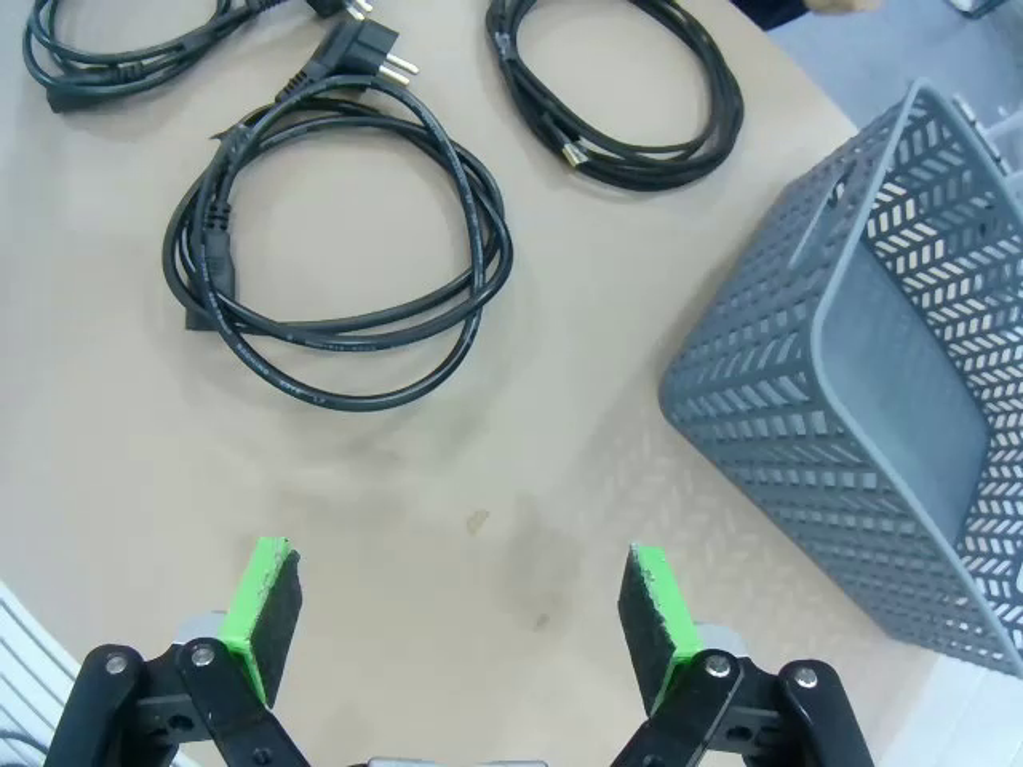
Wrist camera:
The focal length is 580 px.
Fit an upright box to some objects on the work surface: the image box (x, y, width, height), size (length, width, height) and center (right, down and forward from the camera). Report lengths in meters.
black power cable: [163, 75, 350, 336]; [0.155, 0.154, 0.036]; [-0.072, -0.072, 0.248] m

